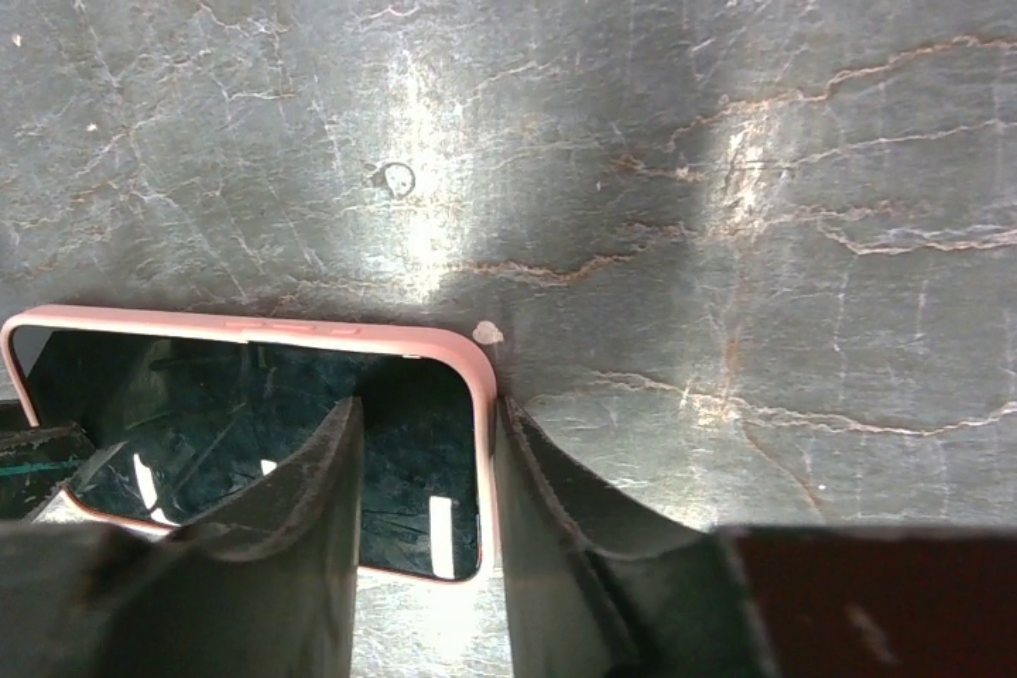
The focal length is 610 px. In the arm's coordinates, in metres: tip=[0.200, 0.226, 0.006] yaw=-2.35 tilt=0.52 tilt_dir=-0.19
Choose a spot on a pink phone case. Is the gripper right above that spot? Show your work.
Pink phone case: at (425, 342)
Going straight down, the gripper lands at: (429, 412)
Offset right in the image ≈ -0.001 m
Offset up in the image ≈ 0.018 m
Image right, in the arm's axes = (cos(yaw), sin(yaw)) = (cos(-2.35), sin(-2.35)) = (-0.703, -0.711)
Image up, in the arm's axes = (-sin(yaw), cos(yaw)) = (0.711, -0.703)
Move = offset right × image right + offset up × image up = -0.001 × (-0.703, -0.711) + 0.018 × (0.711, -0.703) = (0.014, -0.012) m
Target = tip + move = (0.200, 0.226) + (0.014, -0.012) = (0.214, 0.214) m
Length of the move = √(0.014² + (-0.012)²) = 0.018 m
Lined up (within 0.02 m)? 0.018 < 0.02, so yes
